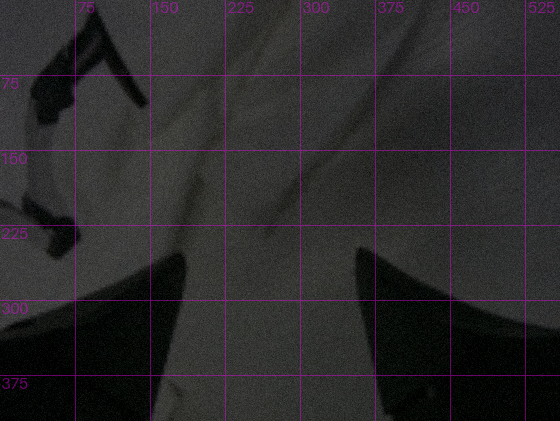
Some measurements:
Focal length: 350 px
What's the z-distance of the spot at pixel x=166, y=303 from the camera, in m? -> The spot at pixel x=166, y=303 sits about 0.12 meters away.
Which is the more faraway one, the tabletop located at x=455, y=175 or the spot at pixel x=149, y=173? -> The spot at pixel x=149, y=173 is further.
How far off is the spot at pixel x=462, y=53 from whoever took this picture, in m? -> I'd estimate 0.16 meters.
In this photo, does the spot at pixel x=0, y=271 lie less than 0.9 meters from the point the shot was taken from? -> Yes
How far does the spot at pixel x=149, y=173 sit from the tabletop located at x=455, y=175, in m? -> Close to 0.21 meters.
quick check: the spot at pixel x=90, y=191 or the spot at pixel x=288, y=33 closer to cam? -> I'd say the spot at pixel x=288, y=33.
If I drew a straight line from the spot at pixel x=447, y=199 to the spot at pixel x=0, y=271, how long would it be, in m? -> Looks like 0.50 meters.
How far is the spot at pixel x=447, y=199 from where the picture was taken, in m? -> 0.19 meters.
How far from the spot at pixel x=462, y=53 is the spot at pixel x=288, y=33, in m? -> Roughly 0.09 meters.
